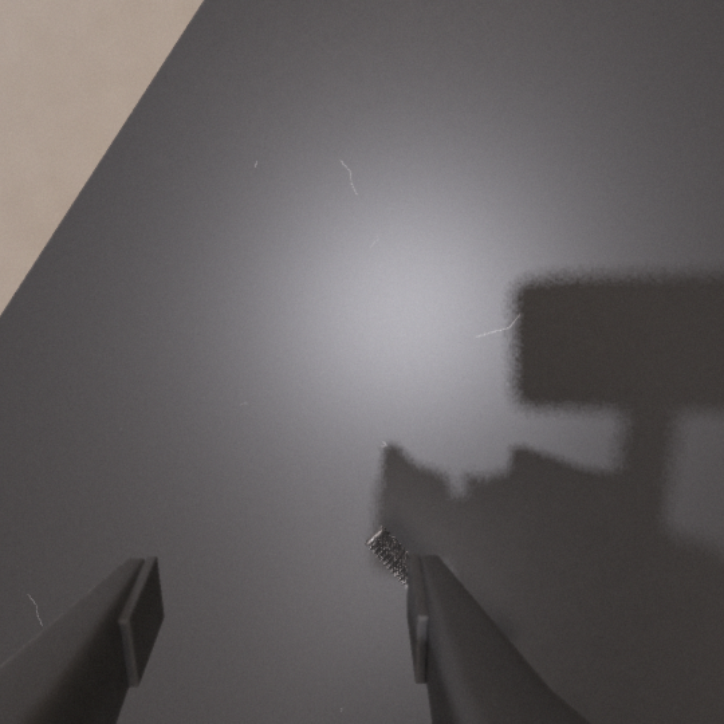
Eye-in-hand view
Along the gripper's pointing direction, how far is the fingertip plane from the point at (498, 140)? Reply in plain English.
The fingertips would draw even with the point at (498, 140) after a forward move of 15.6 centimetres.

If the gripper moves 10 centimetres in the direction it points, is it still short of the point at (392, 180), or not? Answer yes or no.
yes

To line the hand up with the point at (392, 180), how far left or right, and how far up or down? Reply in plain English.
To face the point at (392, 180) head-on, the hand should translate 2.7 centimetres to the right and 5.0 centimetres up.

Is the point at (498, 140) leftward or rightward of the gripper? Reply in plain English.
The side of the gripper that the point at (498, 140) is on is the right.

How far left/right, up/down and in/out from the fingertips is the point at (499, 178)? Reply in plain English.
To land the fingertips on the point at (499, 178), translate the gripper 6.3 centimetres to the right, 5.1 centimetres up and 15.2 centimetres forward.

